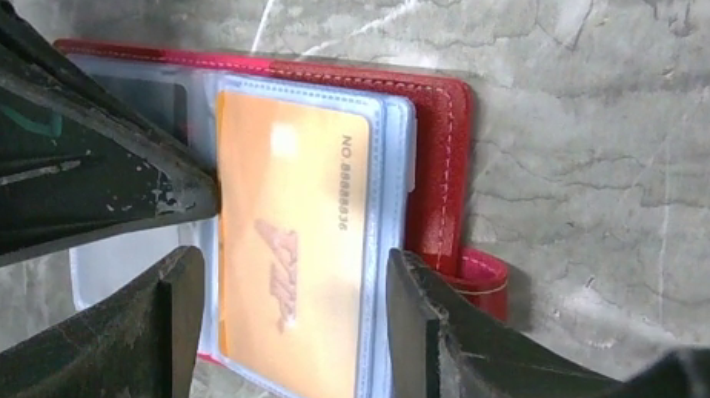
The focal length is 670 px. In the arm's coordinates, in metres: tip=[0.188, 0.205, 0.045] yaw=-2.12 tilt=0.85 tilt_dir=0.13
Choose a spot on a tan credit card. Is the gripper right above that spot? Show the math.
Tan credit card: at (291, 146)
Where the gripper would land: (357, 234)
Gap right in the image ≈ -0.021 m
Gap up in the image ≈ 0.020 m
Image right, in the arm's axes = (cos(yaw), sin(yaw)) = (cos(-2.12), sin(-2.12)) = (-0.522, -0.853)
Image up, in the arm's axes = (-sin(yaw), cos(yaw)) = (0.853, -0.522)
Move = gap right × image right + gap up × image up = -0.021 × (-0.522, -0.853) + 0.020 × (0.853, -0.522) = (0.028, 0.007) m
New position = tip + move = (0.188, 0.205) + (0.028, 0.007) = (0.216, 0.212) m
Distance to move = √(0.028² + 0.007²) = 0.029 m
Lined up (within 0.02 m)? 0.029 ≥ 0.02, so no
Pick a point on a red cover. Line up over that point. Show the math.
Red cover: at (440, 96)
Where the gripper would land: (357, 234)
Gap right in the image ≈ 0.017 m
Gap up in the image ≈ 0.035 m
Image right, in the arm's axes = (cos(yaw), sin(yaw)) = (cos(-2.12), sin(-2.12)) = (-0.522, -0.853)
Image up, in the arm's axes = (-sin(yaw), cos(yaw)) = (0.853, -0.522)
Move = gap right × image right + gap up × image up = 0.017 × (-0.522, -0.853) + 0.035 × (0.853, -0.522) = (0.021, -0.033) m
New position = tip + move = (0.188, 0.205) + (0.021, -0.033) = (0.209, 0.172) m
Distance to move = √(0.021² + (-0.033)²) = 0.039 m
Already lined up (within 0.02 m)? 0.039 ≥ 0.02, so no
